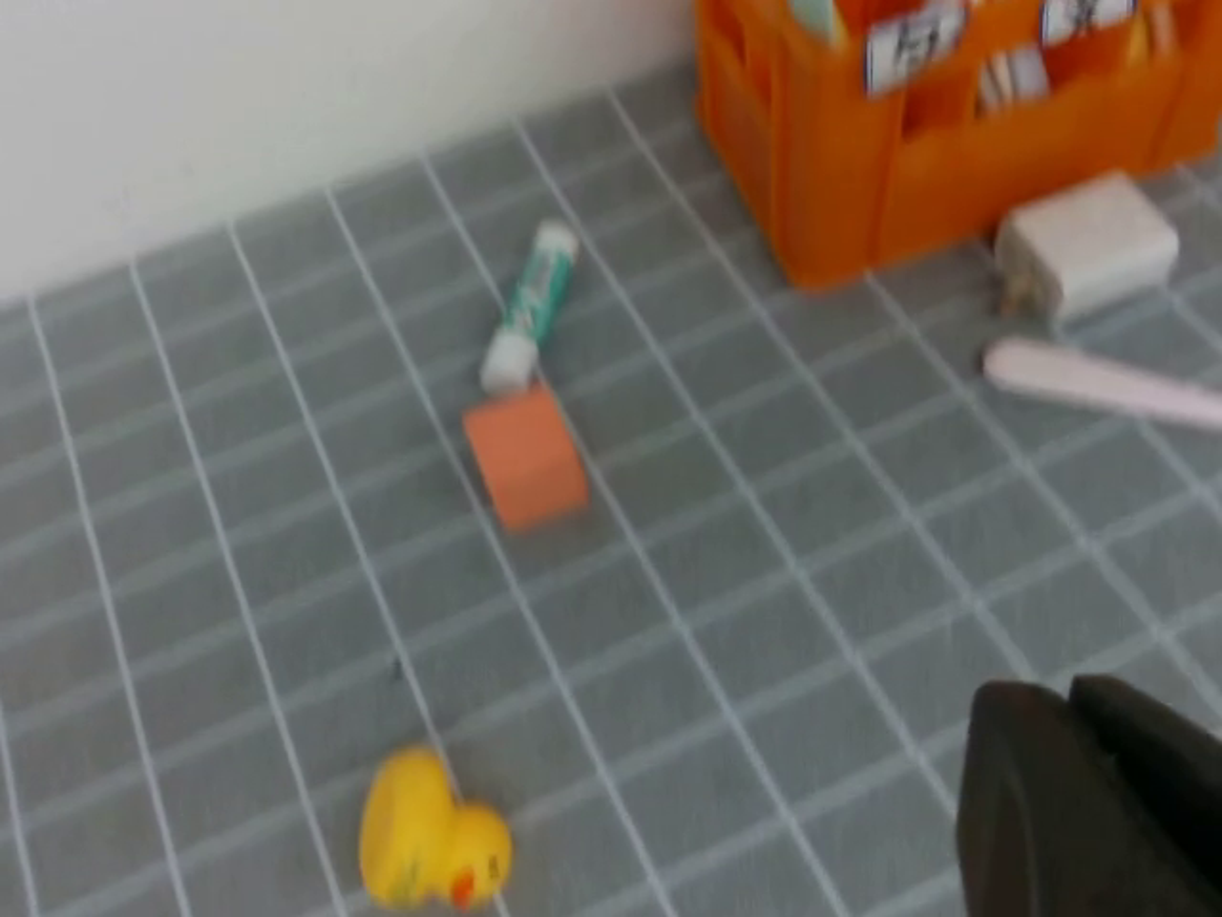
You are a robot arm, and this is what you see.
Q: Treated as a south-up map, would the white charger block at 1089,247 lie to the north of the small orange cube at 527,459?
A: No.
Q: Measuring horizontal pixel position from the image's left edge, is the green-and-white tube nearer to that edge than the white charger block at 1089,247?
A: Yes.
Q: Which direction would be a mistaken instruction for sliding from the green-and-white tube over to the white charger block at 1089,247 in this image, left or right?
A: Left.
